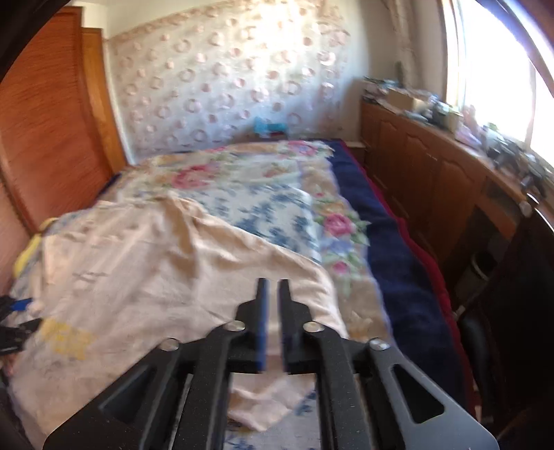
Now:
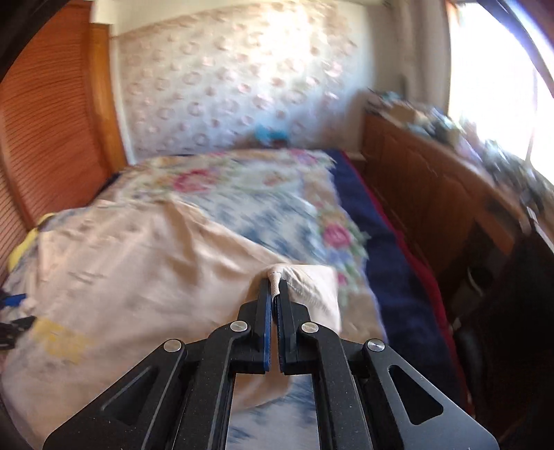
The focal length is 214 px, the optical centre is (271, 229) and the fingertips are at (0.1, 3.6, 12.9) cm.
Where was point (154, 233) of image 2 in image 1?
[154, 229]
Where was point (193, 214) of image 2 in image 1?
[190, 208]
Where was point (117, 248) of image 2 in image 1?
[118, 246]
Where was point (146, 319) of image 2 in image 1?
[149, 313]
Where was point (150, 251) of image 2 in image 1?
[149, 247]
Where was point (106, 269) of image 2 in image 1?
[108, 267]
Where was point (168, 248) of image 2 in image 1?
[167, 243]
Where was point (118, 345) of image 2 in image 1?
[121, 339]
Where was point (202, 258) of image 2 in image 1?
[200, 251]
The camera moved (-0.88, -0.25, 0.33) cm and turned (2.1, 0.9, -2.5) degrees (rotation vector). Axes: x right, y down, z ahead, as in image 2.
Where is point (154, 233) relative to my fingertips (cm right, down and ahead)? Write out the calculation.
Same point in image 1: (154, 229)
Lens distortion: too large to triangulate
Depth ≈ 28.1 cm
Right of the camera ≈ -17.1 cm
Down from the camera ≈ 0.6 cm
From the fingertips = (right, down, depth) - fingertips = (-17.1, 0.6, 28.1) - (0.1, 3.6, 12.9) = (-17.2, -3.0, 15.2) cm
Between the fingers? no
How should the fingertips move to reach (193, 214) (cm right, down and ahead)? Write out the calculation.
Same point in image 1: (190, 208)
Lens distortion: small
Without the rotation = (190, 208) rotated by (-2.1, -0.9, 2.5) degrees = (187, 212)
Disparity in x = 187 - 193 = -6 px, too small to triangulate
Depth ≈ 29.3 cm
Right of the camera ≈ -11.2 cm
Down from the camera ≈ -2.2 cm
From the fingertips = (right, down, depth) - fingertips = (-11.2, -2.2, 29.3) - (0.1, 3.6, 12.9) = (-11.3, -5.8, 16.4) cm
Between the fingers? no
